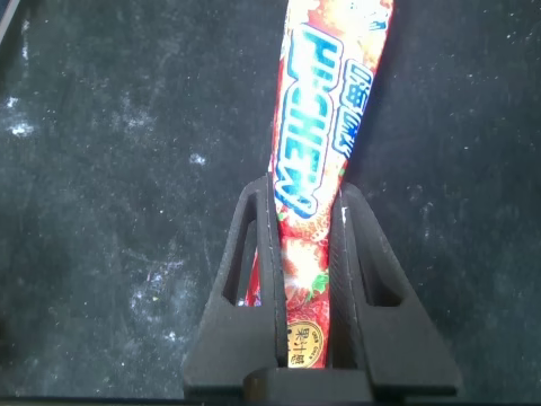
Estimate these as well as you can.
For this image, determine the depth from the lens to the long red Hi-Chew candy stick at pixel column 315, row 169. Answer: Approximately 10.8cm.
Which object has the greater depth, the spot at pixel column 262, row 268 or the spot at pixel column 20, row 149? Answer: The spot at pixel column 20, row 149 is further.
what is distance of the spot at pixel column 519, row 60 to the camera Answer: Approximately 11.9cm.
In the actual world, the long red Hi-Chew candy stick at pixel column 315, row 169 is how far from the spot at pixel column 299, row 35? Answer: It's about 3.8cm.
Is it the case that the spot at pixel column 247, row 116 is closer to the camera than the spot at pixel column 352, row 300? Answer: nope
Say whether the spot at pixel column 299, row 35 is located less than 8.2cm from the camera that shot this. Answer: nope
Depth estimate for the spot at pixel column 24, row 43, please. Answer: The camera is 12.6cm from the spot at pixel column 24, row 43.
